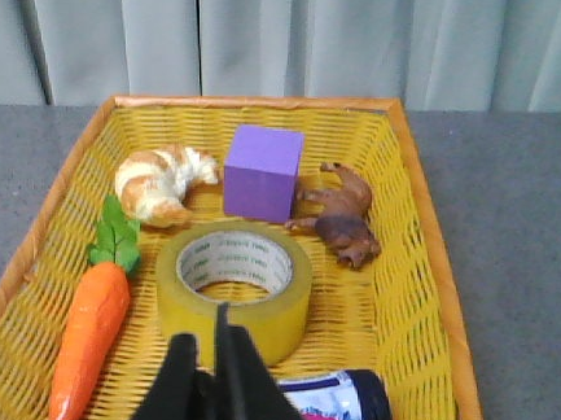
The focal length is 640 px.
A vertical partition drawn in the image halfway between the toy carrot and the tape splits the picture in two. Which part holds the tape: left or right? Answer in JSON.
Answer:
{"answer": "right"}
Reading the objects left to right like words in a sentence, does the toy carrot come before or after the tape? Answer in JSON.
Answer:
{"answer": "before"}
